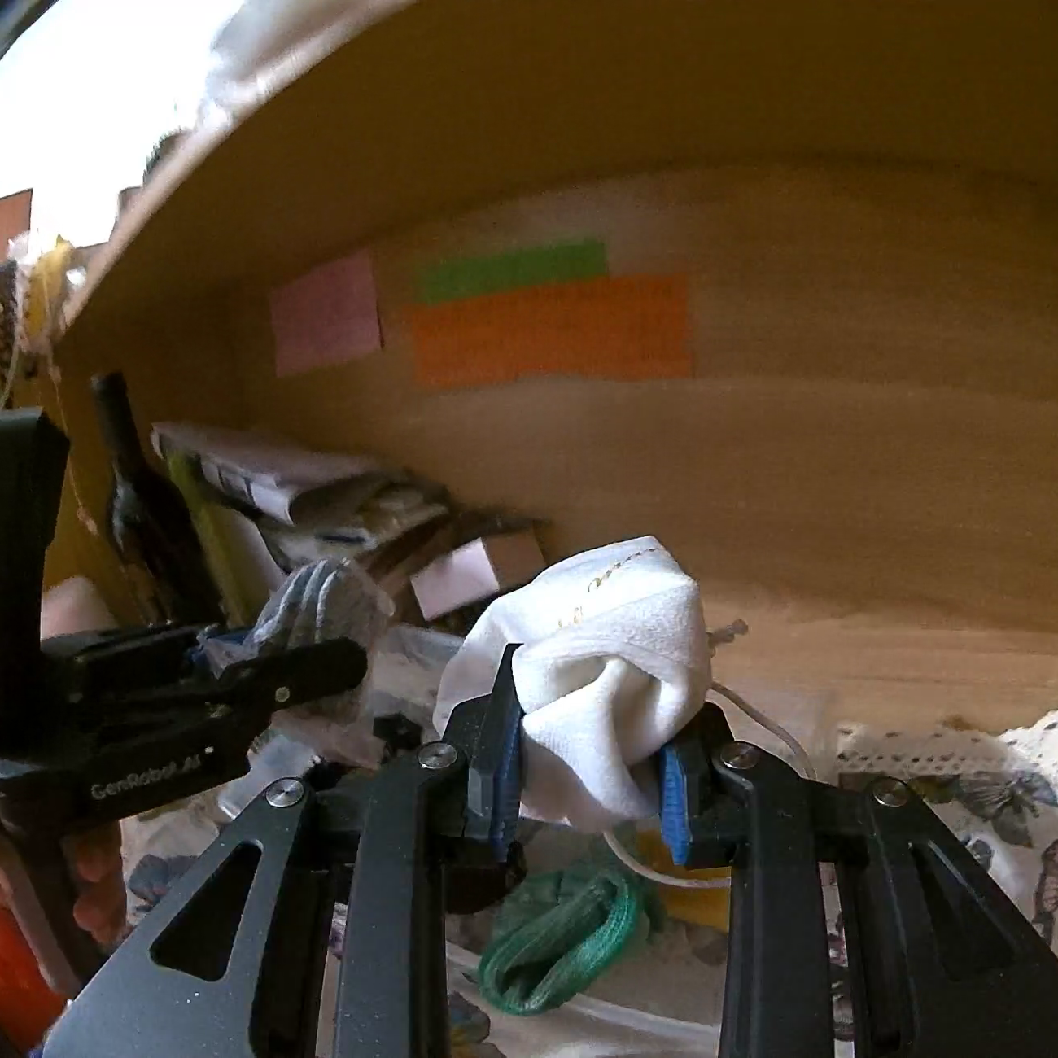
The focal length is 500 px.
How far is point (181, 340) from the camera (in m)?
0.35
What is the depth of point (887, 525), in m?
0.27
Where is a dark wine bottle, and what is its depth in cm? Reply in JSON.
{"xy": [177, 567], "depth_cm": 26.3}
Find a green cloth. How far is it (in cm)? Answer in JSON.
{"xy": [561, 927], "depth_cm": 11.3}
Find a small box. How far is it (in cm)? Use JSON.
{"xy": [484, 567], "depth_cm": 31.3}
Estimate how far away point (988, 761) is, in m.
0.20
